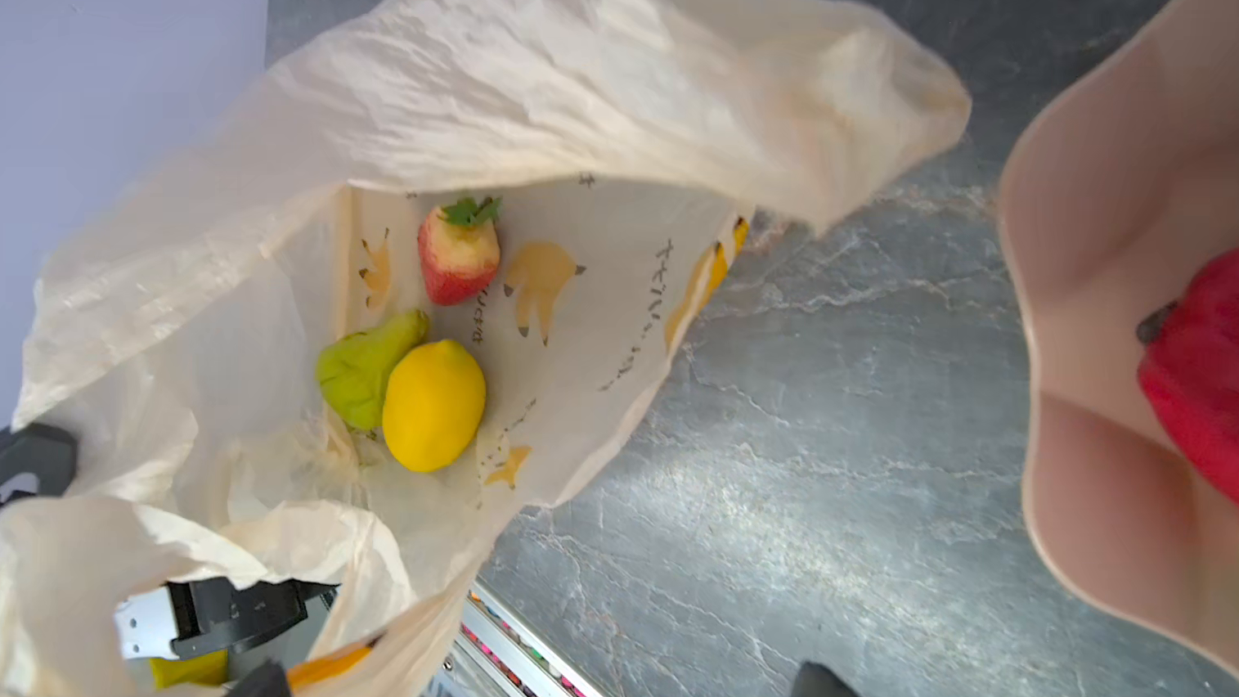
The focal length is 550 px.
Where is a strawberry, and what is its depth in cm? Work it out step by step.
Location: (458, 258)
Edge pixels: (419, 255), (500, 249)
Span in the image = sqrt((500 - 419)^2 + (255 - 249)^2) = 81 px
Physical span ≈ 4.9 cm
Depth = focal length * physical span / span in the image = 550 * 4.9 / 81 = 33.3 cm
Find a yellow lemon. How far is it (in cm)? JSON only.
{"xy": [432, 406], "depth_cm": 33.4}
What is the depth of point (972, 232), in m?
0.206
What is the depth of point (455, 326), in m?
0.381
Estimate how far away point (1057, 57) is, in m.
0.187
